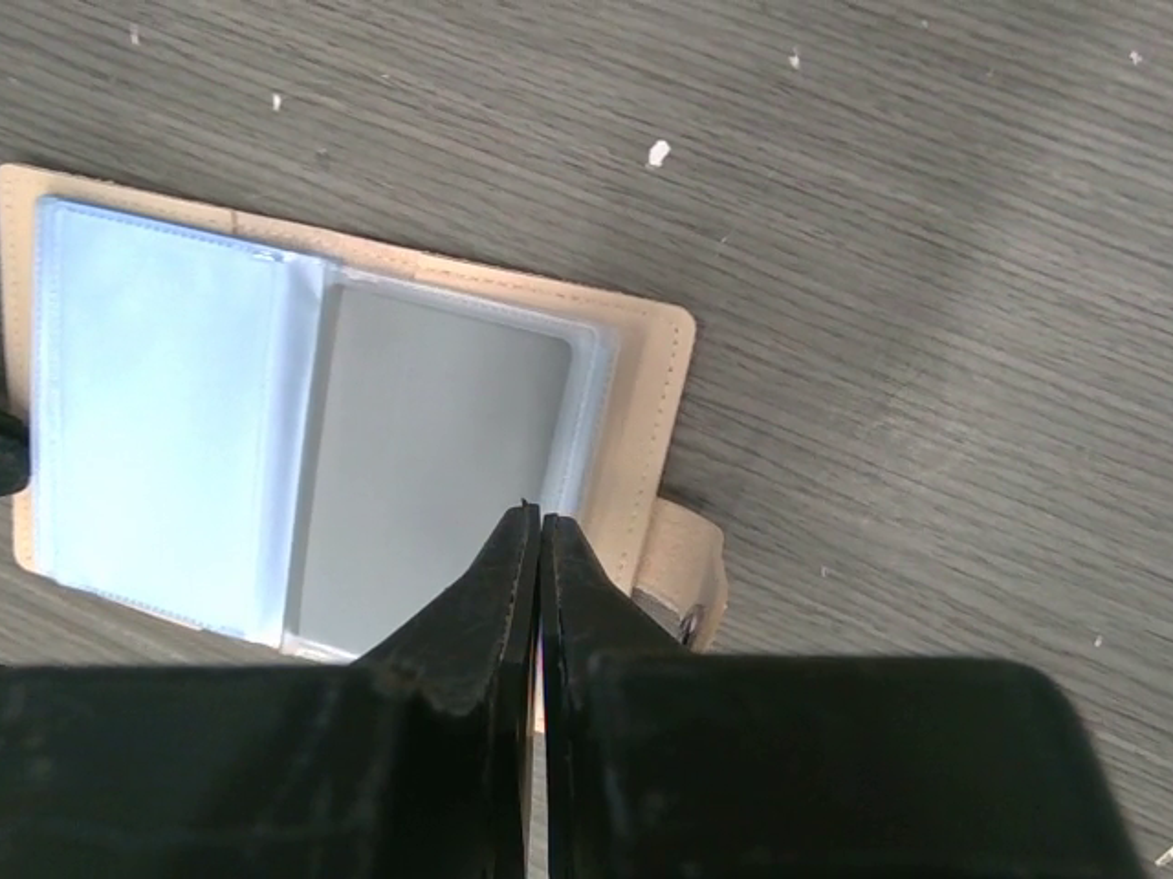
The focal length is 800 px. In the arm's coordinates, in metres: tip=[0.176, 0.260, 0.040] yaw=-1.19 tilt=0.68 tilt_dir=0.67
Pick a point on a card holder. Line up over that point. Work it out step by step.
Card holder: pixel (178, 310)
Where the gripper would land: (563, 494)
Gap right in the image ≈ -0.086 m
Gap up in the image ≈ 0.039 m
Image right, in the arm's axes = (cos(yaw), sin(yaw)) = (cos(-1.19), sin(-1.19)) = (0.372, -0.928)
Image up, in the arm's axes = (-sin(yaw), cos(yaw)) = (0.928, 0.372)
Move = gap right × image right + gap up × image up = -0.086 × (0.372, -0.928) + 0.039 × (0.928, 0.372) = (0.004, 0.094) m
New position = tip + move = (0.176, 0.260) + (0.004, 0.094) = (0.180, 0.354) m
Length of the move = √(0.004² + 0.094²) = 0.094 m
Lined up to begin with (within 0.02 m)? 0.094 ≥ 0.02, so no
